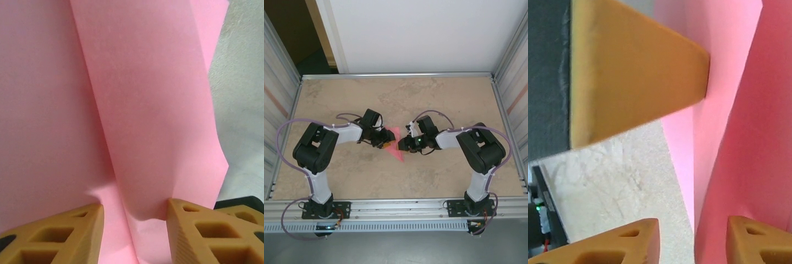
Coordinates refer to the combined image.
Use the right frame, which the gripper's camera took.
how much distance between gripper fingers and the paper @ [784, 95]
about 5.0 cm
